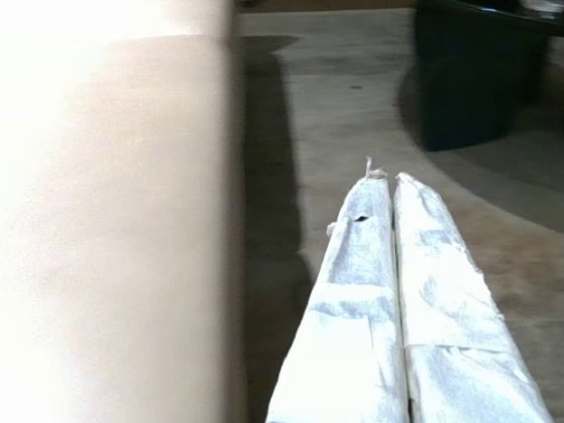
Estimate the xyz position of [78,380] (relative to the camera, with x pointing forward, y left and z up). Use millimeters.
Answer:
(390, 132, -110)

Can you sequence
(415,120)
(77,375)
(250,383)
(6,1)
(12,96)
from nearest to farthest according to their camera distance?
1. (77,375)
2. (12,96)
3. (250,383)
4. (6,1)
5. (415,120)

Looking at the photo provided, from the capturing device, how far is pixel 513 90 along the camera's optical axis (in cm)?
128.7

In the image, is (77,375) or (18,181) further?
(18,181)

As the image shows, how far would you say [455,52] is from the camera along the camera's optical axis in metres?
1.166

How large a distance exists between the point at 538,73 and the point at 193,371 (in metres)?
1.365

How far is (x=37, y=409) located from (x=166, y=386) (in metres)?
0.078

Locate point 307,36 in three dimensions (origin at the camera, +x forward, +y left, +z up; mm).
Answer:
(1904, -85, 564)

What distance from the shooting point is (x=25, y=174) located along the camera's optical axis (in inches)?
22.36

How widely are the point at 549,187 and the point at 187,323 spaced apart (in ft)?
3.422

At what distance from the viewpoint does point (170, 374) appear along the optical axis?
393 millimetres

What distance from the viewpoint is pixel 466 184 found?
1.255 meters

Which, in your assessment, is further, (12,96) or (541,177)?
(541,177)

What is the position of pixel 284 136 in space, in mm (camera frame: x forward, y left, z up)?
(1436, -7, 180)

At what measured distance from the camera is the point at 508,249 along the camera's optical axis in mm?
1086

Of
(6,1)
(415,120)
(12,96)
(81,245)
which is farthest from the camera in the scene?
(415,120)

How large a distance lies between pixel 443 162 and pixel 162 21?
0.718m

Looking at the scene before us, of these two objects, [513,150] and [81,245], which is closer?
[81,245]

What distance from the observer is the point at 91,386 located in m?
0.384

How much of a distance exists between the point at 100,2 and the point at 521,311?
0.860 m

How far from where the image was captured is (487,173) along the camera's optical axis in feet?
4.205

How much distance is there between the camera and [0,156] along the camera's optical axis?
591 millimetres

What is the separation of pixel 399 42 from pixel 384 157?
2.214 ft
